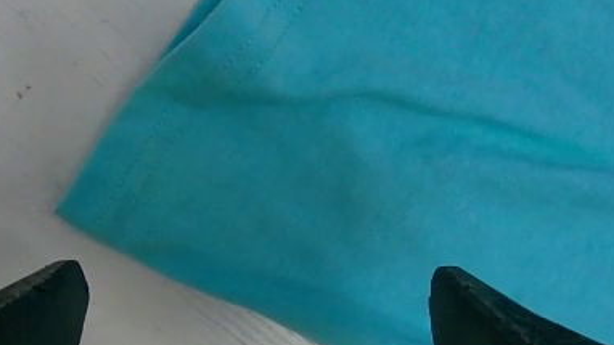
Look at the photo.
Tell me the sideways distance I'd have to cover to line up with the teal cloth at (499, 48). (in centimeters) Around 6.7 centimeters right.
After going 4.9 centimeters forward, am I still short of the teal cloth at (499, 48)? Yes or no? yes
